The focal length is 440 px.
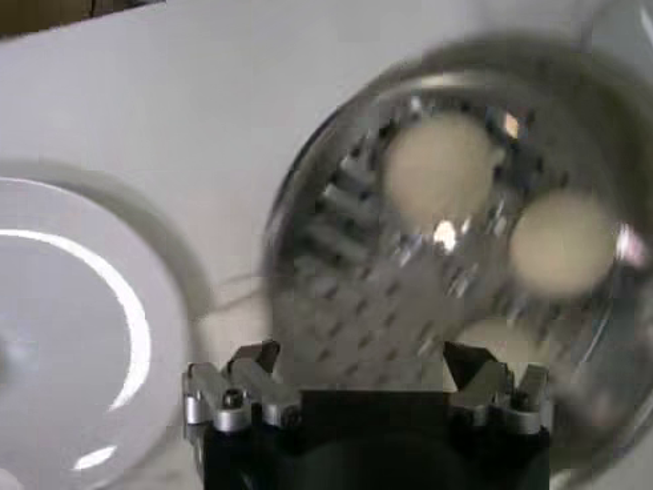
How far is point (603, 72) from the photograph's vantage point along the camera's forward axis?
0.836ft

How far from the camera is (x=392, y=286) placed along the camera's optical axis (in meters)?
0.320

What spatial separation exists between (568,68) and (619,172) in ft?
0.329

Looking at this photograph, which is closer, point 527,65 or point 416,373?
point 527,65

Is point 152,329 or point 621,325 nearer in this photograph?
point 621,325

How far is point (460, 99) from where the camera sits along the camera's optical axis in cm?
30.7

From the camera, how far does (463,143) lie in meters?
0.287

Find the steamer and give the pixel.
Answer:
[350,252]

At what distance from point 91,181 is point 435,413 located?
389mm

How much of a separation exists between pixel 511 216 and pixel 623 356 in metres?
0.128

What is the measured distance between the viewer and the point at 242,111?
42.5cm

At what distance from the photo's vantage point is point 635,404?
28.4 centimetres

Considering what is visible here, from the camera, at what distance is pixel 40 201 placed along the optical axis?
397mm

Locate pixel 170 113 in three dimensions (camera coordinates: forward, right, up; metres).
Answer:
(0.417, -0.147, 0.124)

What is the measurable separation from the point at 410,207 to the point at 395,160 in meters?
0.034

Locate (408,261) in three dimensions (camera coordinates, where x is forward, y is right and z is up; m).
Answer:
(0.318, 0.061, -0.012)

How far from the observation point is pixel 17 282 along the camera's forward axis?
16.40 inches

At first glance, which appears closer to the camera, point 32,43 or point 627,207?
point 627,207
